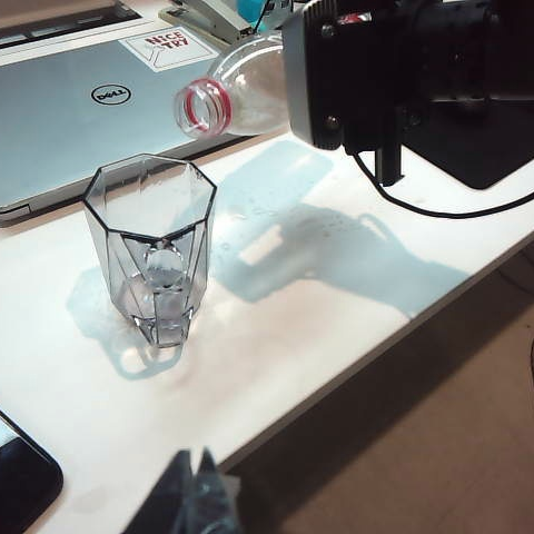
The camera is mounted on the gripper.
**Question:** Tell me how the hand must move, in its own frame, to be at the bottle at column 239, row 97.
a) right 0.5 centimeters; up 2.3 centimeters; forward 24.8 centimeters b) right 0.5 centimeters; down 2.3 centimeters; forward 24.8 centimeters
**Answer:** a

